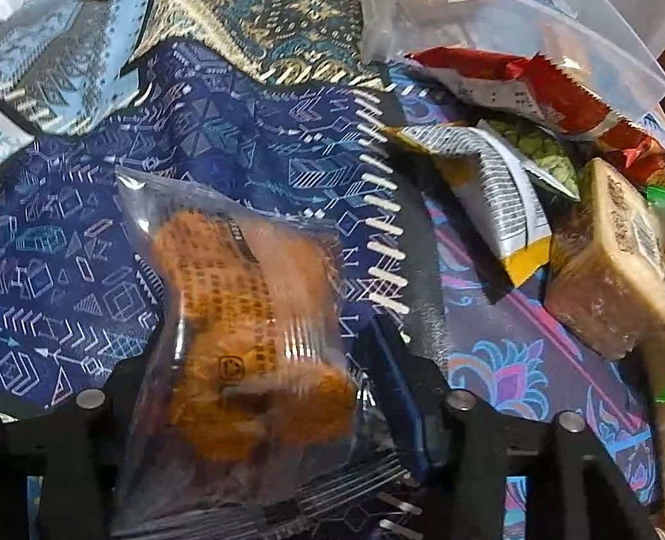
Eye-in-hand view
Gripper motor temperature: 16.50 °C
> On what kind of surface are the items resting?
A colorful patterned cloth
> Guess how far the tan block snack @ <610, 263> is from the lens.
118 mm
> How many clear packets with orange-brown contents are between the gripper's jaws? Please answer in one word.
One
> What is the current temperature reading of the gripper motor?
16.50 °C
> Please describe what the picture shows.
A black gripper is positioned around a clear packet of orange-brown food on a patterned fabric, with several other packaged items lying to the right.
